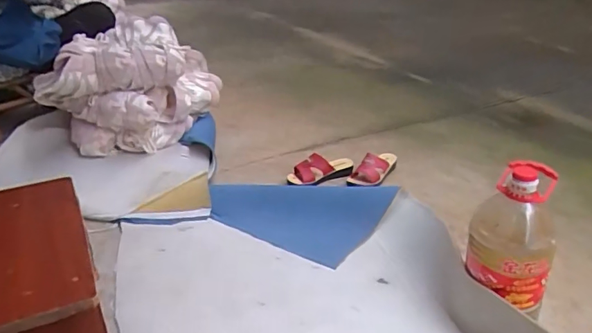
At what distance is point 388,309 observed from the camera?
984 millimetres

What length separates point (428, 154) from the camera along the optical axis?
1.593 meters

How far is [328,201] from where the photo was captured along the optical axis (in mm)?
1334

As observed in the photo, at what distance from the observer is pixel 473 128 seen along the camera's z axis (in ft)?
5.687

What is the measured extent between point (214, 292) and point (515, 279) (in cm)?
62.5

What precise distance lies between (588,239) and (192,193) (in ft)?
3.575

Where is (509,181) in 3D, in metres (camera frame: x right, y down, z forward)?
(0.374, 0.027, 0.824)

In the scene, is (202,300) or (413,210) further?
(413,210)

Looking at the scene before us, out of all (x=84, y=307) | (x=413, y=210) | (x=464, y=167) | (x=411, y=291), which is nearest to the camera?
(x=84, y=307)

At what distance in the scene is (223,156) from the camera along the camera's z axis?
5.334 ft

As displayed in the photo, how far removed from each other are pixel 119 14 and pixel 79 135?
0.604 m

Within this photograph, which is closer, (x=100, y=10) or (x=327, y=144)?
(x=327, y=144)

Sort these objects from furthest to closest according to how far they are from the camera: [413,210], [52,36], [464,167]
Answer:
1. [52,36]
2. [464,167]
3. [413,210]

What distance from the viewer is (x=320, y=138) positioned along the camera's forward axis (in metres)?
1.715

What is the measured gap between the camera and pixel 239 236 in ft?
4.131

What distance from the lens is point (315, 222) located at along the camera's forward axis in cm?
133.3

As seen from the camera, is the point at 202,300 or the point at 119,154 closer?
the point at 202,300

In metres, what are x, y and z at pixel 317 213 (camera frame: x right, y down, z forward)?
(0.061, 0.131, 1.335)

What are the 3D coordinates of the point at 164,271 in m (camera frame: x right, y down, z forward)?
(-0.312, 0.251, 1.159)

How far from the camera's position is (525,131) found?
1.705 metres

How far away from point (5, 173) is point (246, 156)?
33.88 inches

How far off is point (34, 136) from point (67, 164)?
164 millimetres

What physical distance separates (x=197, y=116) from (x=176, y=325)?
917 millimetres
